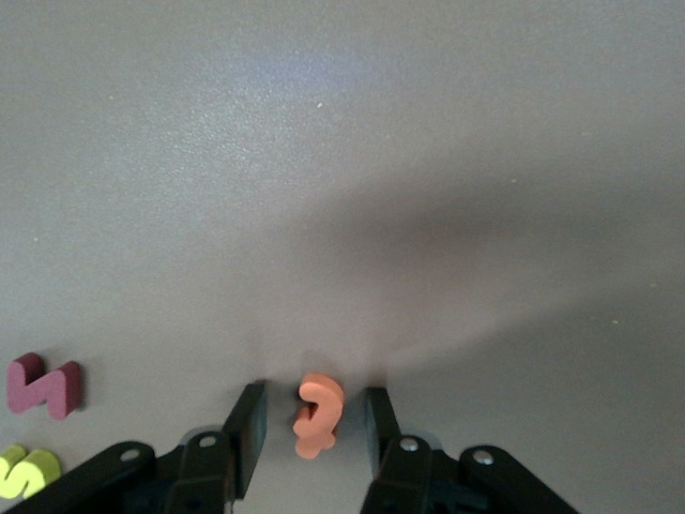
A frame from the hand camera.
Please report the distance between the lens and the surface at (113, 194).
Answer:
Approx. 5.9 in.
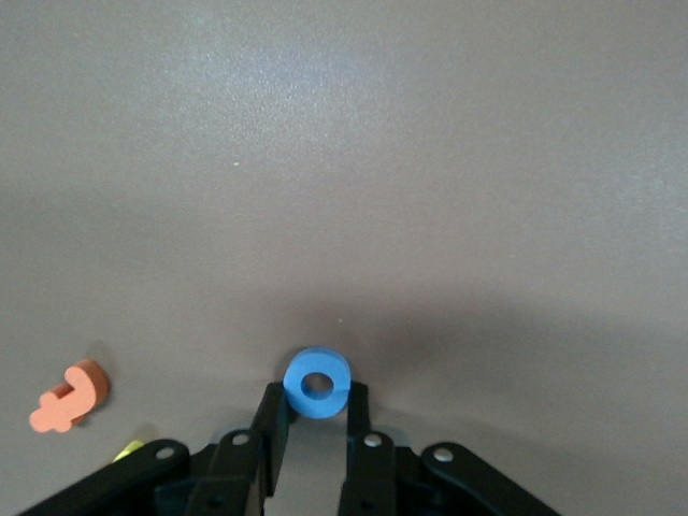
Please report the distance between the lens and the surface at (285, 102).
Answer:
Approx. 5.8 in.
